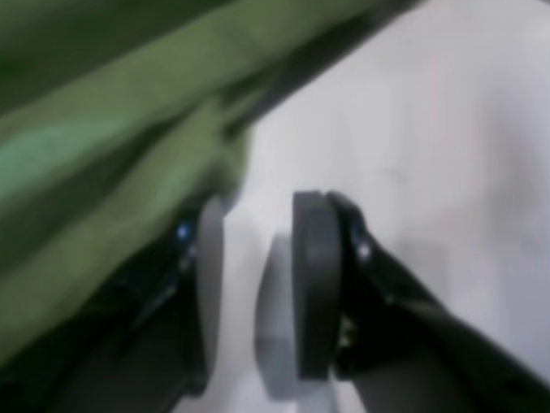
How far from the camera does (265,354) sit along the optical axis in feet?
0.39

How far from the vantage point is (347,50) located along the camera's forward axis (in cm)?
14.9

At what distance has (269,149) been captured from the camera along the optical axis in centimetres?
13.4

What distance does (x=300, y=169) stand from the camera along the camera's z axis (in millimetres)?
136

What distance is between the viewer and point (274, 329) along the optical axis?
122 millimetres
